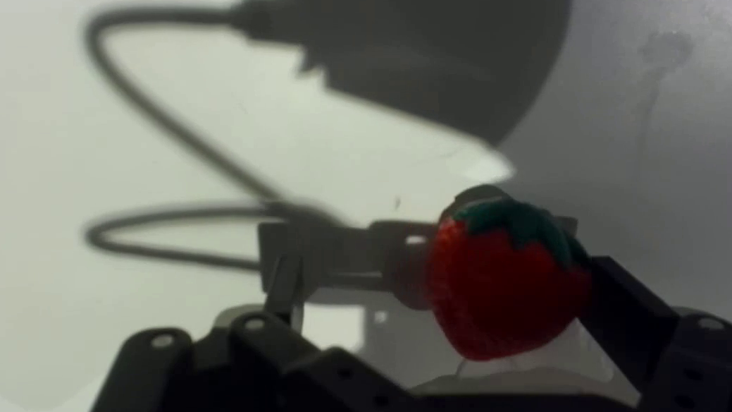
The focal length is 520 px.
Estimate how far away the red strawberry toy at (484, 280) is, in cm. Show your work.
Actual size ~ 4.6 cm
Opposite edges: (427, 297), (585, 253)
Size in pixels = sqrt((585 - 427)**2 + (297 - 253)**2) = 164 px
Depth = focal length * actual size / size in pixels = 520 * 4.6 / 164 = 14.6 cm
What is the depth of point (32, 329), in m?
0.21
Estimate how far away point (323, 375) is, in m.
0.09
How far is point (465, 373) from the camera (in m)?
0.20
